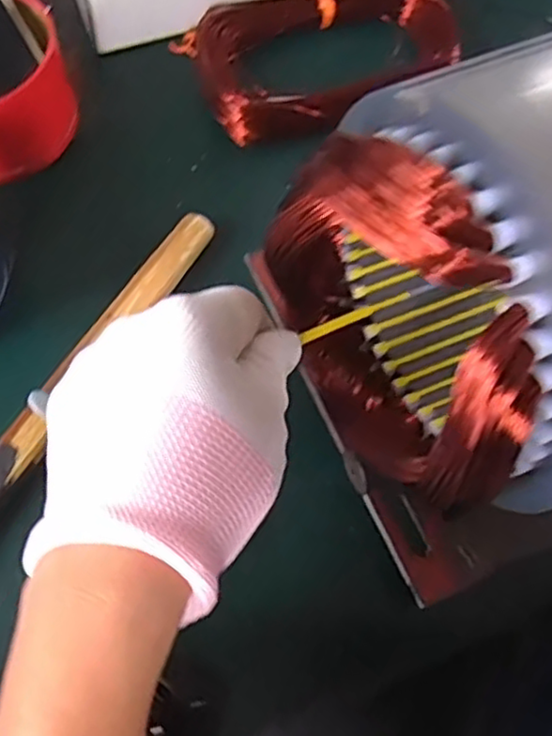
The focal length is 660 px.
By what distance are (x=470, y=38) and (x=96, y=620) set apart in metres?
0.46

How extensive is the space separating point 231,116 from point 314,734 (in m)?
0.40

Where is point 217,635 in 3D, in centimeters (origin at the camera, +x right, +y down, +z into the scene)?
(-4.3, 18.3, 46.2)

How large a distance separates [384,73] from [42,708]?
1.405ft

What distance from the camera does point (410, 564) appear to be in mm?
313

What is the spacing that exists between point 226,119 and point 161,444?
0.29 metres

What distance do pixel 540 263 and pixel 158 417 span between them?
0.12 m

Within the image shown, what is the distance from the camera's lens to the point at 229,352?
0.24m

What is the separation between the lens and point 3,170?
1.273 feet

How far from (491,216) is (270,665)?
366 mm

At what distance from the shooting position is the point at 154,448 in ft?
0.65

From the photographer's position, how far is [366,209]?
0.654 feet

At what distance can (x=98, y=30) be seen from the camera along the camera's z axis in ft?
1.42

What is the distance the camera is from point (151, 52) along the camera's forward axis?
0.46 meters

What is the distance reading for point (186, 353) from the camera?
214 millimetres

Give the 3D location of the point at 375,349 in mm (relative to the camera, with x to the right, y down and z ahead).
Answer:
(43, -9, 304)

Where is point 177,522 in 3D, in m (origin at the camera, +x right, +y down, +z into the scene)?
(-0.029, 0.044, 0.190)

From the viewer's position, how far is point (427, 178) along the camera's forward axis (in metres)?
0.19
